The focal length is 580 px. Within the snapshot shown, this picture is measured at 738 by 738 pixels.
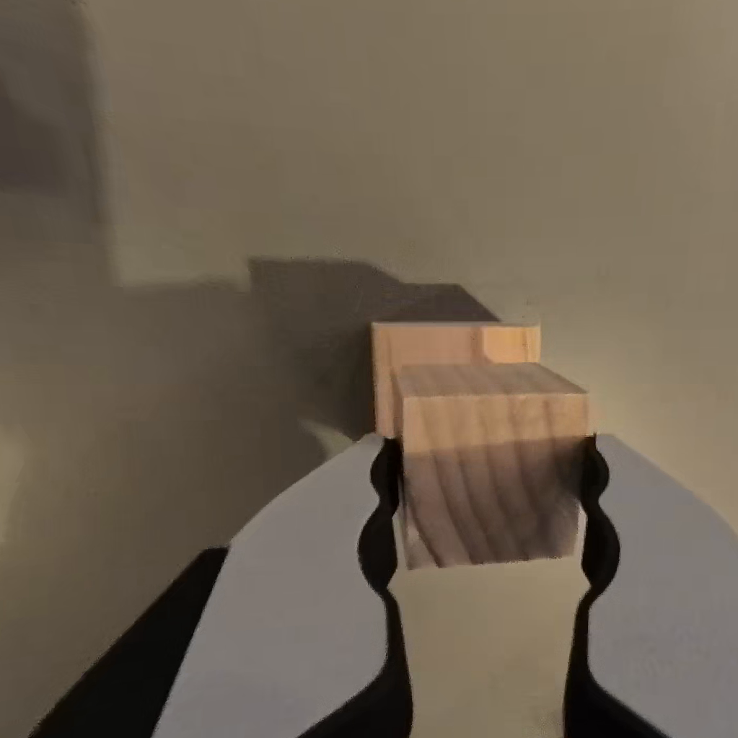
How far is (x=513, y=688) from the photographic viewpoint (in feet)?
0.802

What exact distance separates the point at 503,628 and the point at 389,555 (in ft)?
0.567

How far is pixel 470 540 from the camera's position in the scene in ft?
0.395

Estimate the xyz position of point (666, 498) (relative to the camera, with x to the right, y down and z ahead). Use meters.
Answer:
(0.052, 0.022, 0.092)

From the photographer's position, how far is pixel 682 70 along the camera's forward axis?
218 millimetres

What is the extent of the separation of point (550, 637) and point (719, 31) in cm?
25.1

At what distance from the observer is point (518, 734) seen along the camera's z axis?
0.812 ft

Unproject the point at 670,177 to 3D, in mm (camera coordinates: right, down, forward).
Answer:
(116, -73, 222)

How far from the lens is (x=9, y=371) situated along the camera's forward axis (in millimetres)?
228

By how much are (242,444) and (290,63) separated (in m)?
0.127

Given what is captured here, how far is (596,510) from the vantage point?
0.092 metres

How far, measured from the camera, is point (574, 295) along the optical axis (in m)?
0.226

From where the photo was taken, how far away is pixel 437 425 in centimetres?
11.6

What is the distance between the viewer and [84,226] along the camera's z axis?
22.4 centimetres

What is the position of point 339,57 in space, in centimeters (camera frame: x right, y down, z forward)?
(-0.6, -9.8, 21.9)

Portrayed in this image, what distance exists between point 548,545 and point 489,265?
129mm
